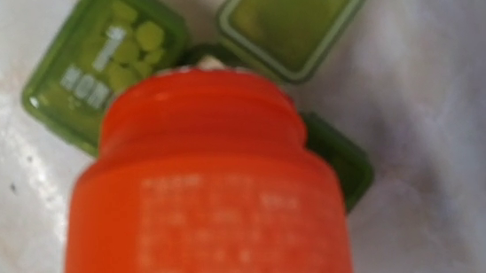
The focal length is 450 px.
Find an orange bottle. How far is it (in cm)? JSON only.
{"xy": [208, 252], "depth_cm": 5.7}
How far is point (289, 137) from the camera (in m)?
0.079
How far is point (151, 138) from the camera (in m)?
0.067
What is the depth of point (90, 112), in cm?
10.9
